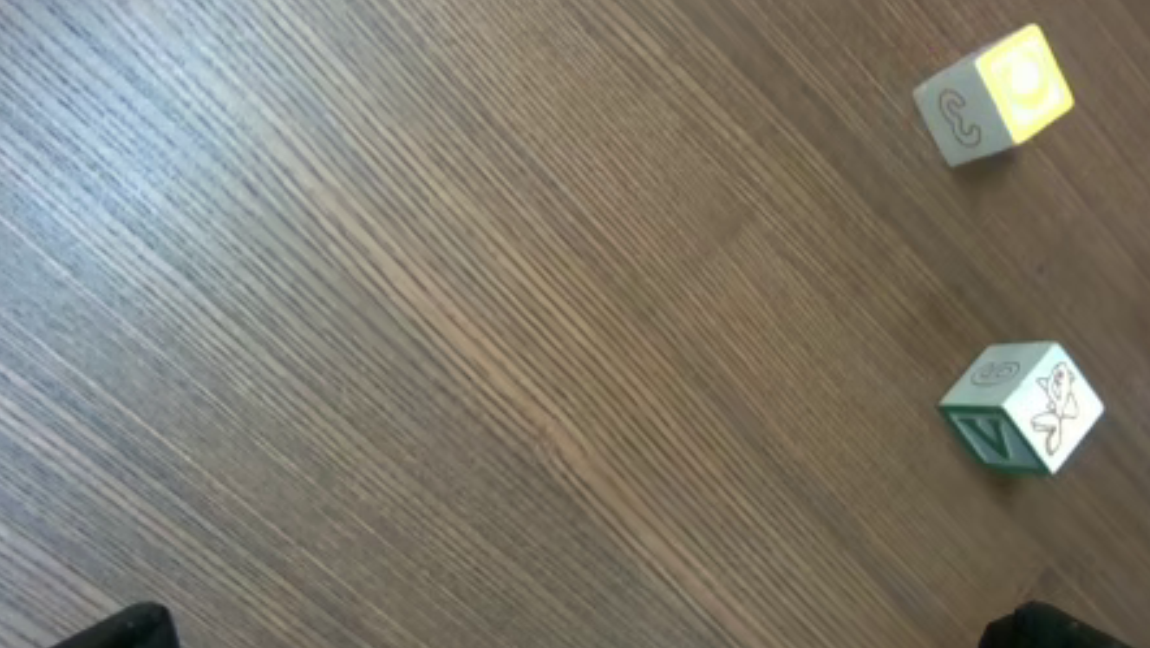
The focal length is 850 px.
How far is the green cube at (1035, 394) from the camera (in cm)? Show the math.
Real size ≈ 4.3 cm
Endpoints: (975, 455), (1071, 359)
Size in the image = √((1071 - 975)² + (455 - 359)²) = 136 px
Depth = focal length × real size / size in the image = 850 × 4.3 / 136 = 26.9 cm
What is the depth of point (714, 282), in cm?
26.0
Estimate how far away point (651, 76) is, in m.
0.257
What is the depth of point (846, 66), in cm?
28.0
